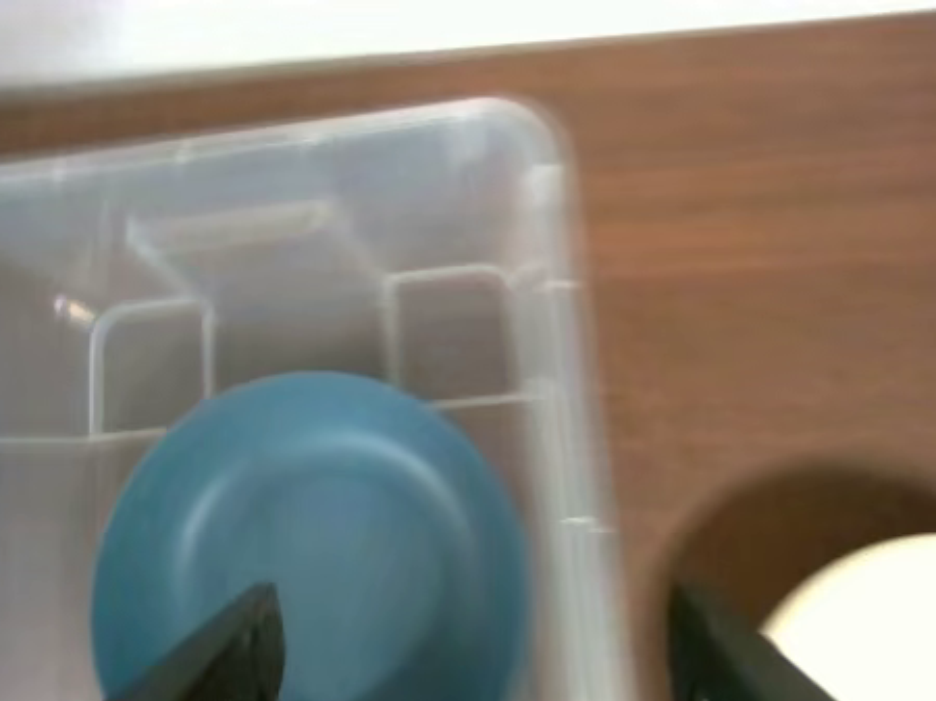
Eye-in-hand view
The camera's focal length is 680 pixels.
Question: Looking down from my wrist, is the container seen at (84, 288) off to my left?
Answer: Yep.

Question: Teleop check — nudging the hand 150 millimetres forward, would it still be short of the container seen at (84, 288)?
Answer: Yep.

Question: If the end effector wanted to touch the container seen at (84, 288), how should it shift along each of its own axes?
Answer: Left: 206 millimetres, down: 39 millimetres, forward: 277 millimetres.

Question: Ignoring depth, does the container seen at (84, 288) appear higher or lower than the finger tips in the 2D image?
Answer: Higher.

